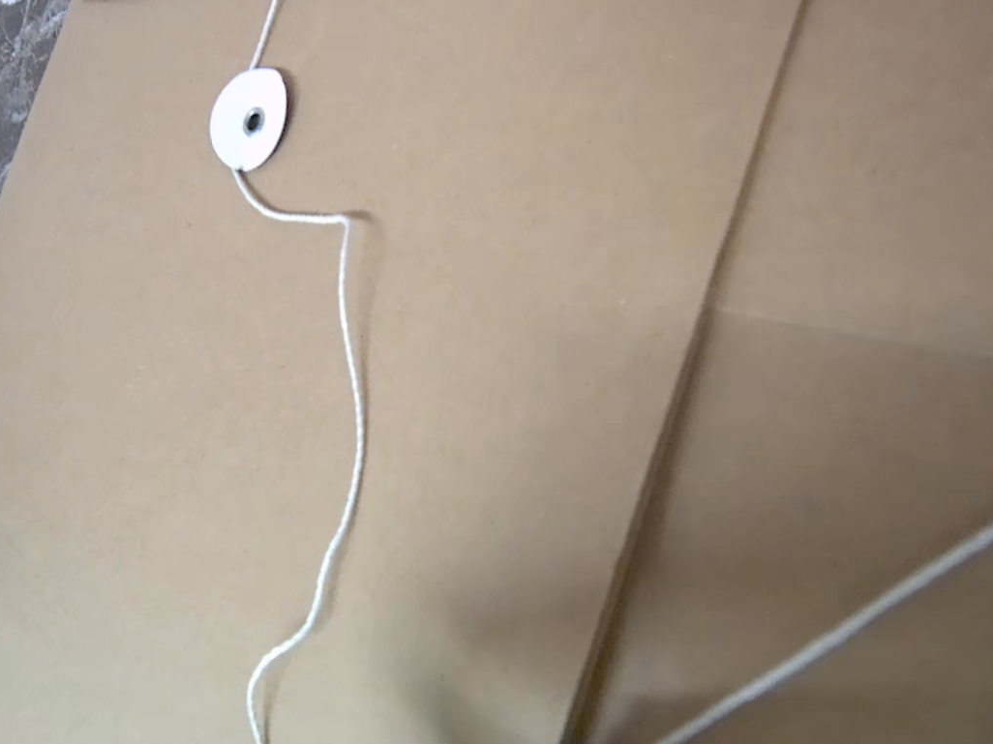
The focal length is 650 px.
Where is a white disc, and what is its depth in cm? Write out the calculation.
Position in the image: (250, 104)
Edges: (248, 71), (248, 170)
Span in pixels = 170 − 71 = 99 px
Actual span ≈ 2.6 cm
Depth = focal length × actual span ÷ span in pixels = 650 × 2.6 ÷ 99 = 17.1 cm
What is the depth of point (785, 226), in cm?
9.2
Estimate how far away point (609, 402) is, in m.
0.103
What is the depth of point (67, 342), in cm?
20.6
